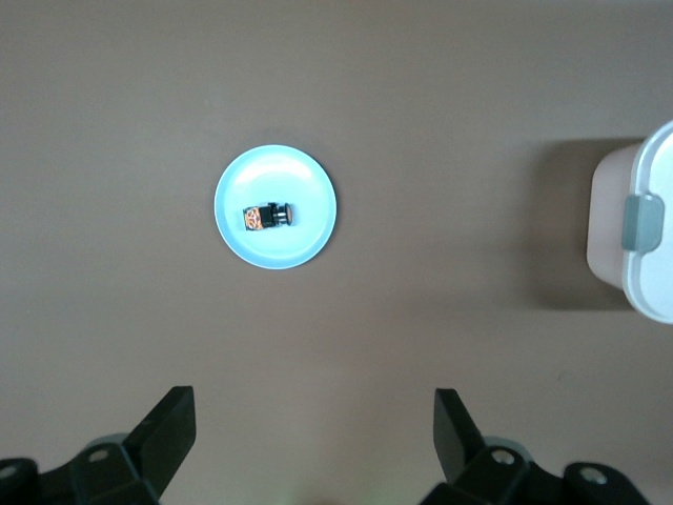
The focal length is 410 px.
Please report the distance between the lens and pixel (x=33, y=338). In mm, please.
688 millimetres from the camera.

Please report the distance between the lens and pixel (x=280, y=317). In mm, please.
Roughly 657 millimetres.

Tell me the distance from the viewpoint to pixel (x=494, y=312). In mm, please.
Close to 635 millimetres.

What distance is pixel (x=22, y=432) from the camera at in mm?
Looks like 717 millimetres.

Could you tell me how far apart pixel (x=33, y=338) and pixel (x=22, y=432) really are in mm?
Around 180 millimetres.

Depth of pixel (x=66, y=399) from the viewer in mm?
Close to 703 millimetres.

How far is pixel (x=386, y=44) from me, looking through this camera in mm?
The depth is 583 millimetres.

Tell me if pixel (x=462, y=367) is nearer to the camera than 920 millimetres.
Yes

